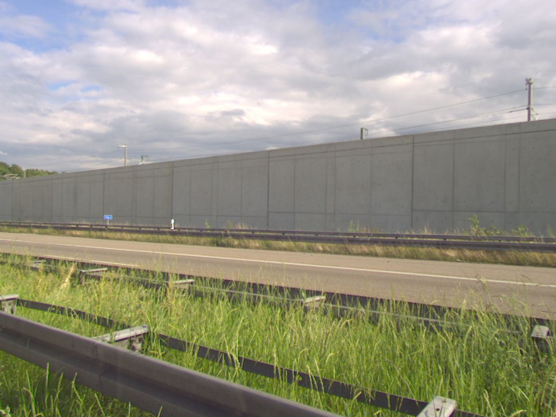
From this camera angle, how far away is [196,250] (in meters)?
23.1

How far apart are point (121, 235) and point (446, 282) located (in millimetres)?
24612

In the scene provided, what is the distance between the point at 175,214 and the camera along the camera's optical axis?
37.8 metres

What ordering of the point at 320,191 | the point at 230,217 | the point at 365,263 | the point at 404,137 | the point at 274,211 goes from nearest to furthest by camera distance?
the point at 365,263, the point at 404,137, the point at 320,191, the point at 274,211, the point at 230,217

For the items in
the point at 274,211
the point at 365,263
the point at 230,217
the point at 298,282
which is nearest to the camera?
the point at 298,282

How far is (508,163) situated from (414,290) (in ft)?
49.6

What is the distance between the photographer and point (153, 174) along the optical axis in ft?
130

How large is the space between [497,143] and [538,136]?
68.4 inches

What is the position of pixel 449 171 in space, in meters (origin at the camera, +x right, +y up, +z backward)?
(8.58, 1.79, -24.26)

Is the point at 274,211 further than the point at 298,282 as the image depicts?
Yes

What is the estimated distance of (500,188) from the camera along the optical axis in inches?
896

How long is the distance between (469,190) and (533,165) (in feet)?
9.87

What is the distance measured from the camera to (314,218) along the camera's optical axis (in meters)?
29.3

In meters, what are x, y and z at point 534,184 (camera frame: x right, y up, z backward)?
(11.57, 1.05, -21.86)

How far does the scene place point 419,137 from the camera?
2528 cm

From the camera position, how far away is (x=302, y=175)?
30.0 m

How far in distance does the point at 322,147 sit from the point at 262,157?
483 centimetres

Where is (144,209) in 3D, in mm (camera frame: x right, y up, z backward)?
(-11204, -121, -40288)

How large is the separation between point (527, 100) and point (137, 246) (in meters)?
34.5

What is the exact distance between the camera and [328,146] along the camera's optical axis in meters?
28.8

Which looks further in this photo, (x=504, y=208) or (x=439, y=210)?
(x=439, y=210)

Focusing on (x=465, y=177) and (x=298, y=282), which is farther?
(x=465, y=177)

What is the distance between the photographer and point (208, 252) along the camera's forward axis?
21.5 metres
